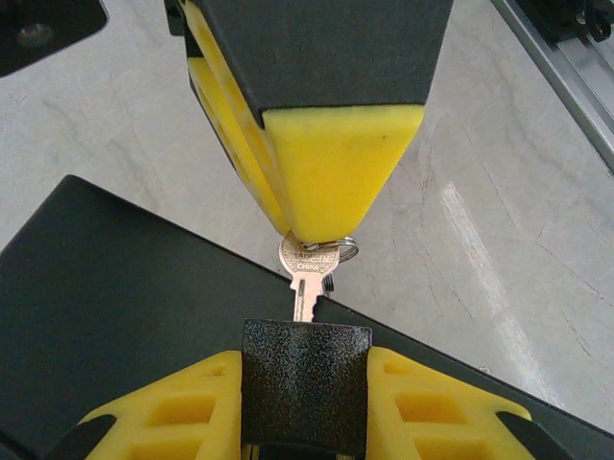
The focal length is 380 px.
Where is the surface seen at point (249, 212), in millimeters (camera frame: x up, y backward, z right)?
(16, -310, -42)

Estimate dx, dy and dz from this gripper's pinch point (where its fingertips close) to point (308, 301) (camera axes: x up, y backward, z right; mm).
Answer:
(17, -5, 1)

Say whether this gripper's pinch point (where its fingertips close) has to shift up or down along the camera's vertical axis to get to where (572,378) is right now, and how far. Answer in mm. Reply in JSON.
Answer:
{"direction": "down", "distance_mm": 64}

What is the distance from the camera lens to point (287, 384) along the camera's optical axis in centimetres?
8.4

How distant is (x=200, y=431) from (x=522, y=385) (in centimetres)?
26.3

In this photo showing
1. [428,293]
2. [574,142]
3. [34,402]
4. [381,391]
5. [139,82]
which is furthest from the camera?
[139,82]

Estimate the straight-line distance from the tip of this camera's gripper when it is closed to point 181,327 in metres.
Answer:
0.04

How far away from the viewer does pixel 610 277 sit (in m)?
0.27

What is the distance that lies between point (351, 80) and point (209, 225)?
0.25m

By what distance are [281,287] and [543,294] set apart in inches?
9.65

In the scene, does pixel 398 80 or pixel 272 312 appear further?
pixel 272 312

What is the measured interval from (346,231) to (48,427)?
0.306 ft

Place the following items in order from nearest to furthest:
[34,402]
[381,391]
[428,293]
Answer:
[381,391] < [34,402] < [428,293]

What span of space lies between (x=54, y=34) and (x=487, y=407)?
14.3 cm

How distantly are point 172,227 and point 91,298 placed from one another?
3.1 cm

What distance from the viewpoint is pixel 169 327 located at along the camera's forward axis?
0.11 meters

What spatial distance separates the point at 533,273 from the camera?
0.910 feet

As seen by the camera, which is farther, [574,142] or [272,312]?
[574,142]

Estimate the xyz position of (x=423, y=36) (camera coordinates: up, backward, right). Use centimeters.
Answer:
(3.5, -6.8, 2.2)

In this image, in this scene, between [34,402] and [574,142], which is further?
[574,142]

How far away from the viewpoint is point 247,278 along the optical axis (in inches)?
4.37

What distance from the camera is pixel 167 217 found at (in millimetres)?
314

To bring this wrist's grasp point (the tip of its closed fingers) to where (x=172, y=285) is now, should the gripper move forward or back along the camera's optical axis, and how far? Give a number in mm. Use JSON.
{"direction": "forward", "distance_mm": 19}

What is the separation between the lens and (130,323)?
108 mm

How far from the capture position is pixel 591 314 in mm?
264

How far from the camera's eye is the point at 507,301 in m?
0.27

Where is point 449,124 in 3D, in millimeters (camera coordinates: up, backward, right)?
(94, -329, 130)
